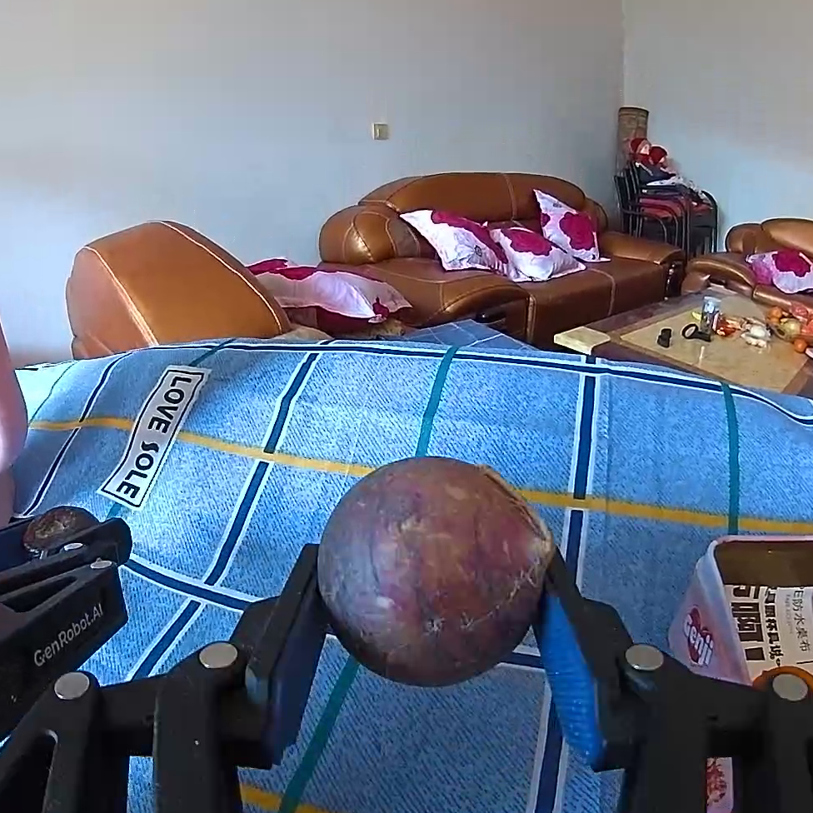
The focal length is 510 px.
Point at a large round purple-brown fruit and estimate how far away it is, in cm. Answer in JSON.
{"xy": [431, 551], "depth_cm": 9.3}
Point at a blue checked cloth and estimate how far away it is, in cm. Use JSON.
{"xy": [413, 807], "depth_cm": 12.8}
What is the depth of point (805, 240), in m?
2.62
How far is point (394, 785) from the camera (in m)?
0.14
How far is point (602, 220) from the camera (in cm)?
323.7
